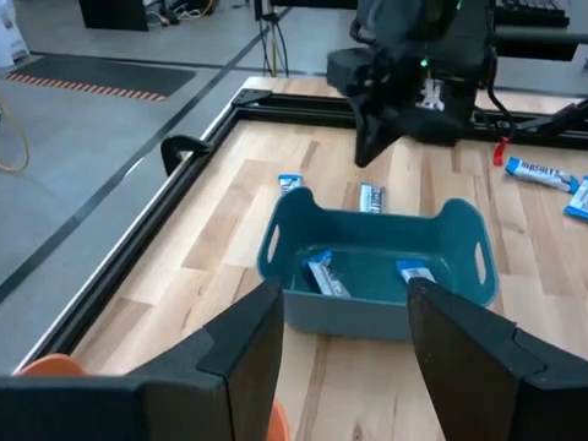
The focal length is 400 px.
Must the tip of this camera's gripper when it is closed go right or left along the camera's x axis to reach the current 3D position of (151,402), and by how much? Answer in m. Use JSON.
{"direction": "left", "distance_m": 0.028}

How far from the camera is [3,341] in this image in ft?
4.583

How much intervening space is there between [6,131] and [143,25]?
5.800ft

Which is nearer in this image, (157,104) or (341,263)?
(341,263)

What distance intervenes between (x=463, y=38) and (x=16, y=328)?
1.640 meters

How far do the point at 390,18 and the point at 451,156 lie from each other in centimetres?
29.5

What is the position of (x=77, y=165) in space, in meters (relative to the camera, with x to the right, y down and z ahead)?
(-1.164, -0.294, 2.182)

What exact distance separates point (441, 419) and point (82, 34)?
4.550m

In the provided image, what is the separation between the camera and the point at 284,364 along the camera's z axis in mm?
360

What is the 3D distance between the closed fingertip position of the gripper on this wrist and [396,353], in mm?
283

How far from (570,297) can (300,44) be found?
3.342 meters

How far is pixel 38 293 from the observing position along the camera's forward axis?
1.545 m

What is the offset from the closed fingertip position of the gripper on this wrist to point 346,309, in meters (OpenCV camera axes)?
(0.028, 0.053, 0.216)

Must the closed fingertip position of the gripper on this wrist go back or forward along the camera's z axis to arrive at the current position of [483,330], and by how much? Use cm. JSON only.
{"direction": "back", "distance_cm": 3.6}

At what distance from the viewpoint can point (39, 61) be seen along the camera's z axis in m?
3.338

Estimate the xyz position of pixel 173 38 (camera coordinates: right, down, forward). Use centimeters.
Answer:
(-107.6, -162.7, 359.3)

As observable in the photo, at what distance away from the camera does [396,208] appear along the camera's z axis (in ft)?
1.669

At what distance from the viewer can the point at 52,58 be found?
3372 millimetres

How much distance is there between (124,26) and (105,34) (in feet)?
0.633

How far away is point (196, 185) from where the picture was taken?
0.569 metres

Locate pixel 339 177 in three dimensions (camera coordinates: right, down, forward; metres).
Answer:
(0.066, -0.062, 0.564)

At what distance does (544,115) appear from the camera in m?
0.612

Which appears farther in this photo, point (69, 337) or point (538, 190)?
point (538, 190)

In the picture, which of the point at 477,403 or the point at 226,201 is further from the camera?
the point at 226,201

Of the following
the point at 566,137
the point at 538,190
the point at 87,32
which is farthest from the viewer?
the point at 87,32

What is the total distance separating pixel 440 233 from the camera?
0.419 meters

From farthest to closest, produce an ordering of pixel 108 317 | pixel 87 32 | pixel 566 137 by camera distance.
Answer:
pixel 87 32 > pixel 566 137 > pixel 108 317
